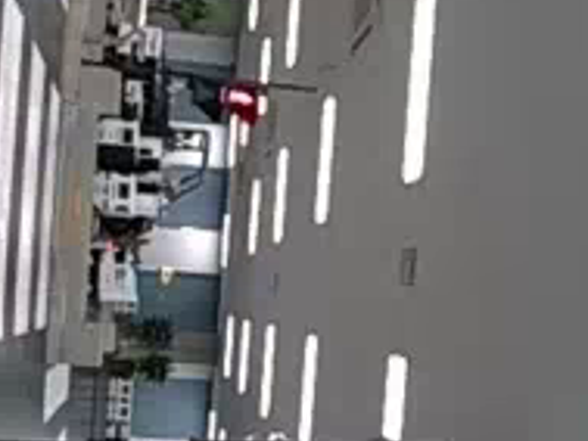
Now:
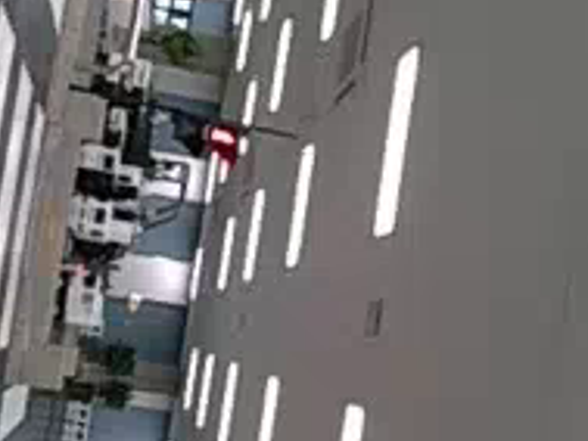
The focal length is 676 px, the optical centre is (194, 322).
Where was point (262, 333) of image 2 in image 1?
[297, 292]
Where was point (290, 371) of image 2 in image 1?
[329, 326]
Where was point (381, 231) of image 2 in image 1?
[410, 177]
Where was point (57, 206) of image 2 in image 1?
[81, 183]
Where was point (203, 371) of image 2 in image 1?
[241, 336]
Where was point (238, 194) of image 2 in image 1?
[261, 154]
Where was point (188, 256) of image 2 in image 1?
[216, 224]
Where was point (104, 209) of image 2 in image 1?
[127, 184]
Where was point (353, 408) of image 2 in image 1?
[395, 359]
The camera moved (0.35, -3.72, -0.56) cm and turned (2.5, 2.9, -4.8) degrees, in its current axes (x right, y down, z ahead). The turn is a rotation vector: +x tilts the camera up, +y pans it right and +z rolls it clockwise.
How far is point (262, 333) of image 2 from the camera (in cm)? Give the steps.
Same point in image 1: (297, 292)
Lens distortion: small
Corrected for the turn = (297, 292) rotated by (-2.5, -2.9, 4.8) degrees = (263, 329)
Parallax in y = 329 - 333 = -4 px, too small to triangulate
Depth ≈ 706.3 cm
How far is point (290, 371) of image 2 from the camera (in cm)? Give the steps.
Same point in image 1: (329, 326)
Lens distortion: small
Corrected for the turn = (329, 326) rotated by (-2.5, -2.9, 4.8) degrees = (292, 365)
Parallax in y = 365 - 371 = -6 px, too small to triangulate
Depth ≈ 602.5 cm
